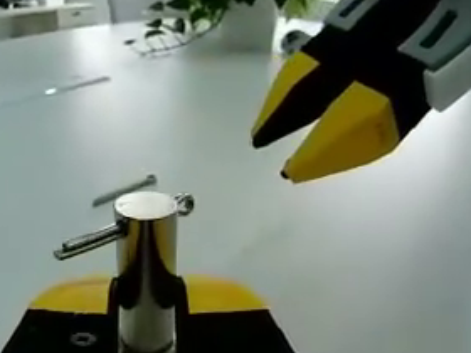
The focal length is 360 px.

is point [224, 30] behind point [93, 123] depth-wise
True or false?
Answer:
true
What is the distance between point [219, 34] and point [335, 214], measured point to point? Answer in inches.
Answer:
approx. 28.0 inches
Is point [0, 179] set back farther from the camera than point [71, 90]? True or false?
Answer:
false
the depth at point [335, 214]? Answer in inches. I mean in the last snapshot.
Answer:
approx. 9.3 inches
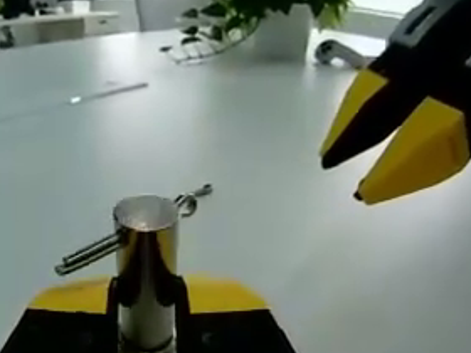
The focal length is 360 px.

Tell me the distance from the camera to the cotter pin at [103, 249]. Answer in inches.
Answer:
approx. 3.7 inches
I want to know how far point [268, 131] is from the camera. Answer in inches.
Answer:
approx. 14.0 inches
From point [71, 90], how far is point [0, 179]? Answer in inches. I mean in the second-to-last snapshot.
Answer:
approx. 9.4 inches
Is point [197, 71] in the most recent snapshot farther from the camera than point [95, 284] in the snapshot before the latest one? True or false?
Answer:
true
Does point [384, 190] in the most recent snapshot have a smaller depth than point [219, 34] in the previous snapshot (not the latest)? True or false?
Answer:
true
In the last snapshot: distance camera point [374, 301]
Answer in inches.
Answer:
approx. 6.4 inches
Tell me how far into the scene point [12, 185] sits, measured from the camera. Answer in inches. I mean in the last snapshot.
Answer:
approx. 8.4 inches
